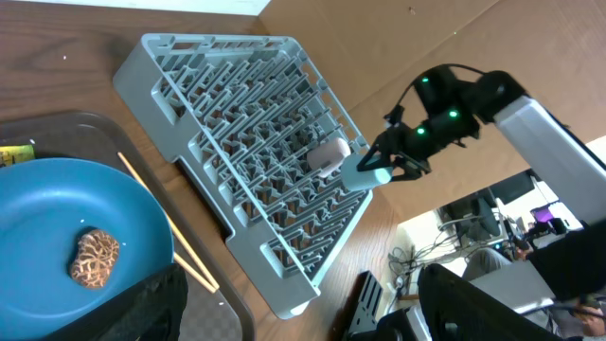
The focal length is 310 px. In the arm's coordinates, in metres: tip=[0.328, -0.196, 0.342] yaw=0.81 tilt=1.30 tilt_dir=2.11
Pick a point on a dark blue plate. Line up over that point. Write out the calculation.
Dark blue plate: pixel (68, 197)
Where the gripper would land: below the picture
Offset right in the picture ≈ -0.064 m
Offset up in the picture ≈ 0.173 m
Picture right, in the arm's axes = (cos(yaw), sin(yaw)) = (cos(0.81), sin(0.81)) = (0.689, 0.724)
Picture up, in the arm's axes = (-sin(yaw), cos(yaw)) = (-0.724, 0.689)
Move = offset right * picture right + offset up * picture up = -0.064 * (0.689, 0.724) + 0.173 * (-0.724, 0.689) = (-0.169, 0.073) m
Goal = tip + move = (0.328, -0.196) + (-0.169, 0.073) = (0.159, -0.123) m
Distance to move = sqrt((-0.169)^2 + 0.073^2) = 0.184 m
Lined up before the move (within 0.02 m)? 0.184 >= 0.02, so no
